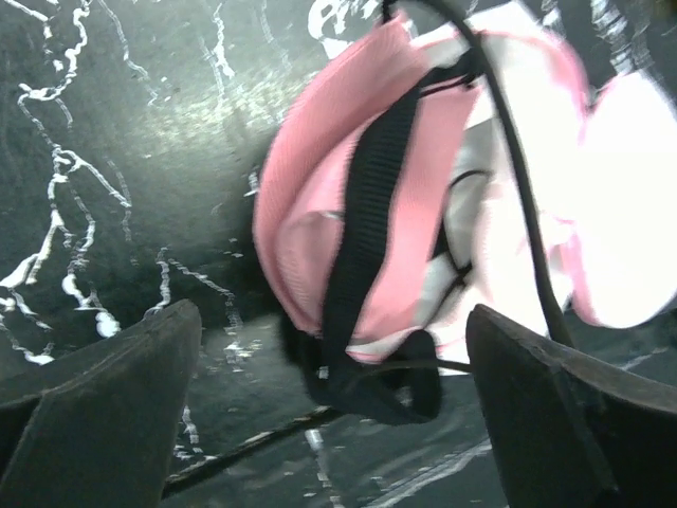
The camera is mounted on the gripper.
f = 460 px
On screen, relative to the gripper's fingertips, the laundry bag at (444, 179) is higher.
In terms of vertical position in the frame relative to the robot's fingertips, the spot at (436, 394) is further down.
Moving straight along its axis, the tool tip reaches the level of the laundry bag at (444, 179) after 0.100 m.
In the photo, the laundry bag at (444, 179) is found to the right of the gripper.
